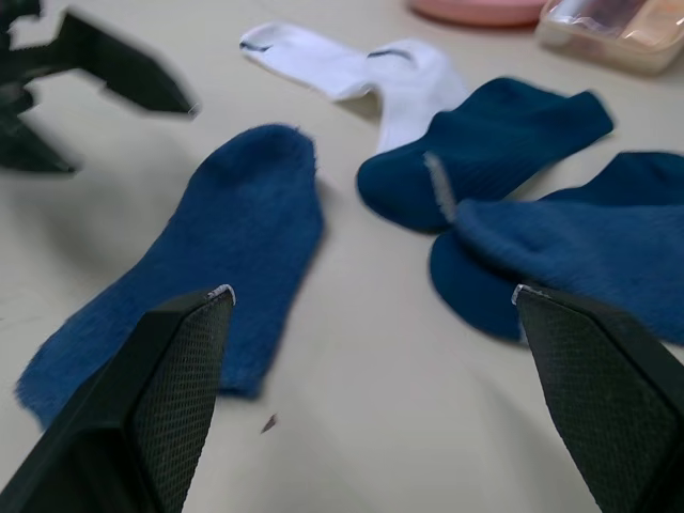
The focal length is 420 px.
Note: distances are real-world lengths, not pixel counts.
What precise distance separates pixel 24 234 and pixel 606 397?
0.260 metres

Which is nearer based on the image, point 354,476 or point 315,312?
point 354,476

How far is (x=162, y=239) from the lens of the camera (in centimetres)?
20.2

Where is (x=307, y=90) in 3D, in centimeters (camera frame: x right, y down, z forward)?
(-2.6, -13.0, 32.8)

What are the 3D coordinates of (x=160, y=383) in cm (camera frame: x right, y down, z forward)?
(-2.8, 2.0, 6.4)

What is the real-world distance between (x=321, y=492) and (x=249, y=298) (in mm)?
82

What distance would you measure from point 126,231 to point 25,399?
0.312 ft

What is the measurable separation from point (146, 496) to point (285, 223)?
16.1cm

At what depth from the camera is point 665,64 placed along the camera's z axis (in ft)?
1.107

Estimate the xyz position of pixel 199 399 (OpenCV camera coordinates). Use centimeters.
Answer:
(-2.7, 2.8, 8.0)

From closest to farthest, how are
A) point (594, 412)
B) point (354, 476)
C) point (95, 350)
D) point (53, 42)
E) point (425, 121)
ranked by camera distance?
point (594, 412) < point (354, 476) < point (95, 350) < point (53, 42) < point (425, 121)

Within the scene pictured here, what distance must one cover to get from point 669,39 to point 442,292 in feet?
1.054

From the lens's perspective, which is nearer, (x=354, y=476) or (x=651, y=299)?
(x=354, y=476)

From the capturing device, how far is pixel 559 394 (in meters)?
0.083

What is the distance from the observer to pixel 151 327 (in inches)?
2.83

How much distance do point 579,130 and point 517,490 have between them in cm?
24.1

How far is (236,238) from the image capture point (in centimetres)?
20.4

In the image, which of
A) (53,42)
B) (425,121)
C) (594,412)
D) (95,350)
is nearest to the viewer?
(594,412)

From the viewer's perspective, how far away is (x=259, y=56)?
1.202ft

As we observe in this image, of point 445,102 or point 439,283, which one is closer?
point 439,283

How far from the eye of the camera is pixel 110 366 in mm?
64

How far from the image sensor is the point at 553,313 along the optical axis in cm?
8.5

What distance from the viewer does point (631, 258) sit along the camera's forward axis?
18.7 centimetres
